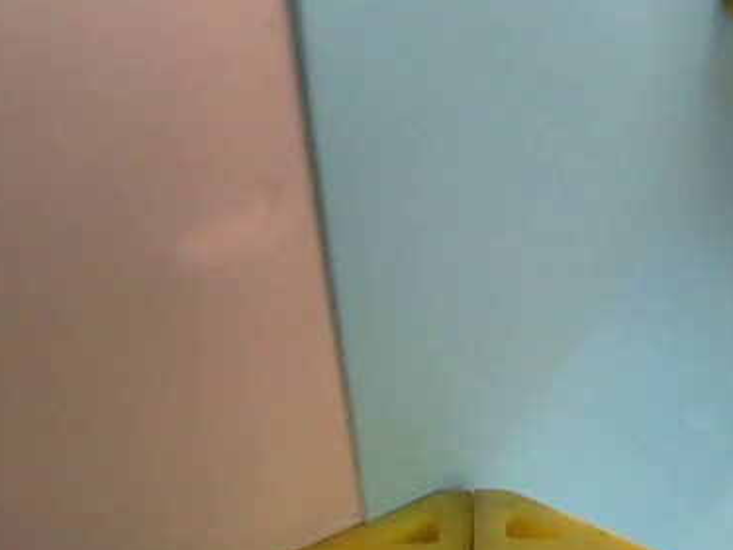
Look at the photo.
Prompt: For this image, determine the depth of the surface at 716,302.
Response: About 127 mm

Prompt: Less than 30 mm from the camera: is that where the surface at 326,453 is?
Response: No

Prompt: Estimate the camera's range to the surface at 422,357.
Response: About 78 mm

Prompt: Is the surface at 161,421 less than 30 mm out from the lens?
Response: No

